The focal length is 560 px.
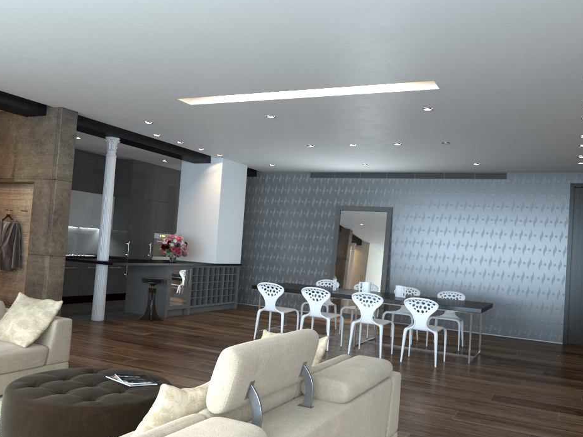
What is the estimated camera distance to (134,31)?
453cm

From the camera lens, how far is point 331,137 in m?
8.18

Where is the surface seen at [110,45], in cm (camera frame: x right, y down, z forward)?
(-158, -151, 490)

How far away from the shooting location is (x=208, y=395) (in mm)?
2150

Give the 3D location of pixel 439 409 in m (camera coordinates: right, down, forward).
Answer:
(1.32, 1.70, 4.94)

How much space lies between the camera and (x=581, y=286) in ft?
31.7

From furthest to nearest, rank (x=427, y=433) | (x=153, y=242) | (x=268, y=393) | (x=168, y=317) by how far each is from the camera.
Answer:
(x=153, y=242) → (x=168, y=317) → (x=427, y=433) → (x=268, y=393)

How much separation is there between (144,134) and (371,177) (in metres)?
4.81

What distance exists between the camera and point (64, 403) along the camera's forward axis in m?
3.21

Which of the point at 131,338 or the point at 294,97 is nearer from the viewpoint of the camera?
the point at 294,97

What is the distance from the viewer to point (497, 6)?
3.63 m

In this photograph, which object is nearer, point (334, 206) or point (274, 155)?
point (274, 155)

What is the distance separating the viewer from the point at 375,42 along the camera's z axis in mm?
4393

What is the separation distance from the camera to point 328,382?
2777 mm

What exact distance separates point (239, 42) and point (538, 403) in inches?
172

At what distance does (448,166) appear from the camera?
10.1 metres

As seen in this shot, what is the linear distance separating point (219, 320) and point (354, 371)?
269 inches

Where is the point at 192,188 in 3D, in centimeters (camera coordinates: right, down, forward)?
(-197, -59, 1116)

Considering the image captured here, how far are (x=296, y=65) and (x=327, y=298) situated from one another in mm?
3481

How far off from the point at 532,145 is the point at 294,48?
4.60 metres

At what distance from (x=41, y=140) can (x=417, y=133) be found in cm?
509

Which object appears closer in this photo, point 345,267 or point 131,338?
point 131,338

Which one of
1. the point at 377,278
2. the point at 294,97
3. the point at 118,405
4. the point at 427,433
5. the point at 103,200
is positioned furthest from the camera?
the point at 377,278
